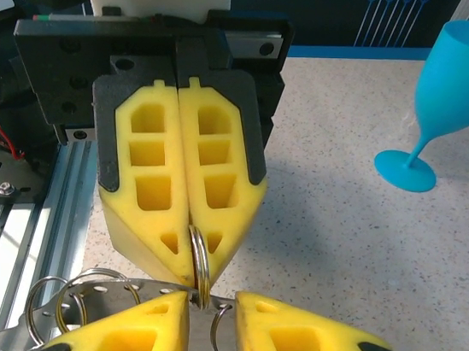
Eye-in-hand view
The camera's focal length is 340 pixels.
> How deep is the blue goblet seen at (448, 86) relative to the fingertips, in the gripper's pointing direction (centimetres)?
25.0
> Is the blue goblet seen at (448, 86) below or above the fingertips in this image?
above
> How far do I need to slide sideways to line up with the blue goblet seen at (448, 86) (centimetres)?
right 22.2
